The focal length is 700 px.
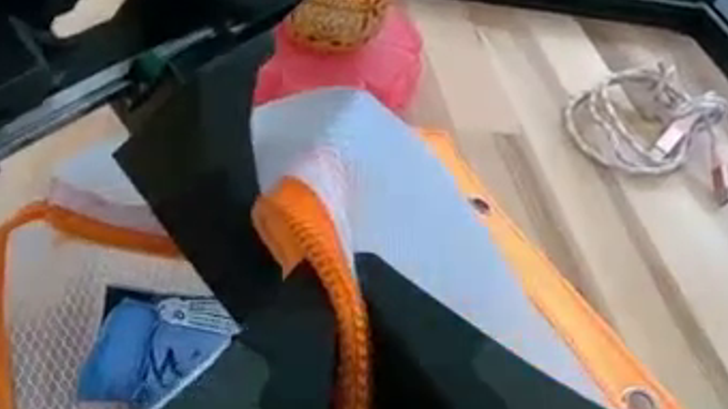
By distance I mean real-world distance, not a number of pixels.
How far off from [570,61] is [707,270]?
0.169 meters

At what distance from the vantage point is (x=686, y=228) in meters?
0.385

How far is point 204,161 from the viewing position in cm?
16.0

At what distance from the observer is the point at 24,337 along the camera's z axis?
0.765 ft

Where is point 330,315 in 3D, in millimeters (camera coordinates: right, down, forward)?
(-4, 13, 81)

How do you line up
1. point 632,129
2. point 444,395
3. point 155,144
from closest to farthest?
point 444,395
point 155,144
point 632,129

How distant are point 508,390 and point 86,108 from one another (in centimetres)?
12.3

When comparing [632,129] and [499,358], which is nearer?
[499,358]

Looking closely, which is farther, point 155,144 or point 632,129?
point 632,129

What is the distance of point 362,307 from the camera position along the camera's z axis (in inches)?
3.41

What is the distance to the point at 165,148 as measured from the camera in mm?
165

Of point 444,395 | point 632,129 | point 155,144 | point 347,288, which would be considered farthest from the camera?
point 632,129

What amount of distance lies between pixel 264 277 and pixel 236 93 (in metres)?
0.045

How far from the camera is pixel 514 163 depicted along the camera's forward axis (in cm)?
38.1

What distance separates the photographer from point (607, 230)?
14.40 inches

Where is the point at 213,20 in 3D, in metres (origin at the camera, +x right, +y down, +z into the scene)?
(-0.036, -0.044, 0.161)

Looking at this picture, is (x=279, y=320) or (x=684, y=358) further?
(x=684, y=358)

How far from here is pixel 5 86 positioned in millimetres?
127

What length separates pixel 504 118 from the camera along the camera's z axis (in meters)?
0.405

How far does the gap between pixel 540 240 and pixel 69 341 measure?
0.220 meters

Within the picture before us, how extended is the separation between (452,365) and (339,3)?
0.288m

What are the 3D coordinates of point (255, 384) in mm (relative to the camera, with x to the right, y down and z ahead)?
(-10, 17, 64)

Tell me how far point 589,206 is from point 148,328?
237 mm
